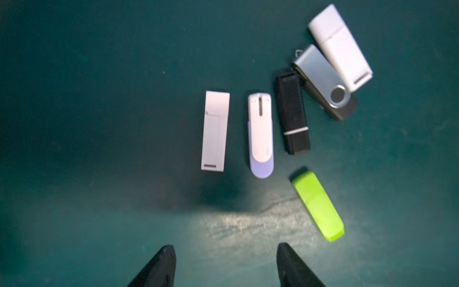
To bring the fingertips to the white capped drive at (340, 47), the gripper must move 0.081 m to the right, 0.097 m up and 0.072 m forward.
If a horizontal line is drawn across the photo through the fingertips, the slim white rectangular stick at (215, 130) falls above it.
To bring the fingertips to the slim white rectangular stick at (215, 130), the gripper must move 0.009 m to the left, 0.043 m up and 0.057 m forward.
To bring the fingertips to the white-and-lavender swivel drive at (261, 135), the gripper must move 0.026 m to the right, 0.041 m up and 0.052 m forward.
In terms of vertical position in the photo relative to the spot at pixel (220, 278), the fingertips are further up.
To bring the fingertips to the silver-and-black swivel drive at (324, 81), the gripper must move 0.071 m to the right, 0.076 m up and 0.063 m forward.
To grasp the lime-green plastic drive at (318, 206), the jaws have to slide right.
